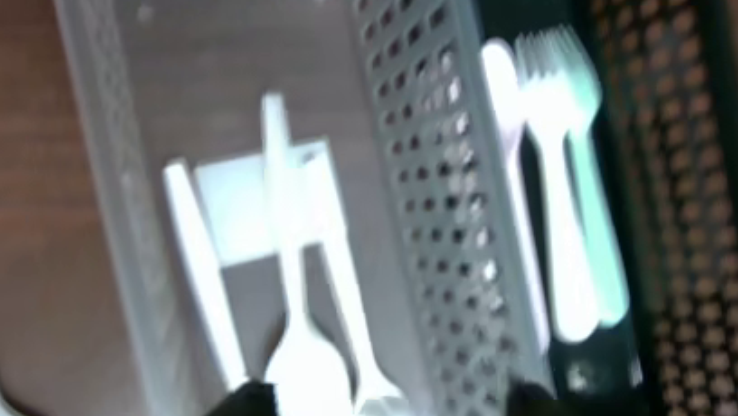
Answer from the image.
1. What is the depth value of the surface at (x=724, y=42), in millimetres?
Somewhere near 234 millimetres.
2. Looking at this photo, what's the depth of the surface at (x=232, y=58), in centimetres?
It's about 26.1 centimetres away.
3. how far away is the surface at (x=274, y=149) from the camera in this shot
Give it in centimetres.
The depth is 26.5 centimetres.
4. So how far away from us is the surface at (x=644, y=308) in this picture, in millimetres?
It's 306 millimetres away.
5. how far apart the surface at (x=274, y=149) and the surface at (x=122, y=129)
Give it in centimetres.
Looks like 8.1 centimetres.
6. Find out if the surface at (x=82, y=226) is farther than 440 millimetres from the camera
no
